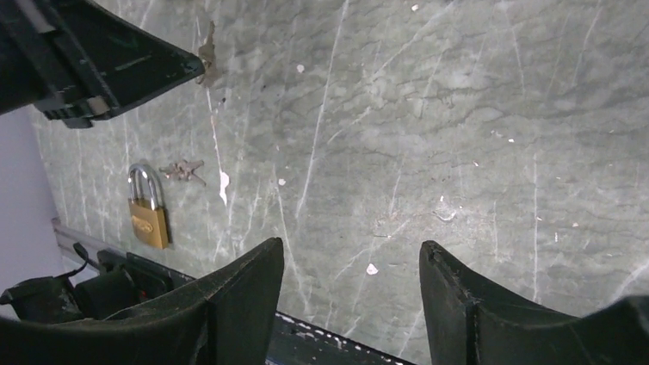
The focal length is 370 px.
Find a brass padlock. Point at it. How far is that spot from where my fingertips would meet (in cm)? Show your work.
Where the fingertips would meet: at (352, 246), depth ≈ 14.9 cm
Brass padlock: at (145, 209), depth ≈ 44.2 cm
Ahead = object depth − fingertip depth = 44.2 − 14.9 = 29.3 cm
Right of the fingertips ≈ -25.7 cm
Down from the fingertips ≈ -0.7 cm
Straight-line distance = √(ahead² + right² + down²) = √(29.3² + (-25.7)² + (-0.7)²) = 39.0 cm
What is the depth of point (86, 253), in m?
0.624
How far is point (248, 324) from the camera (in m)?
0.104
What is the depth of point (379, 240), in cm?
27.7
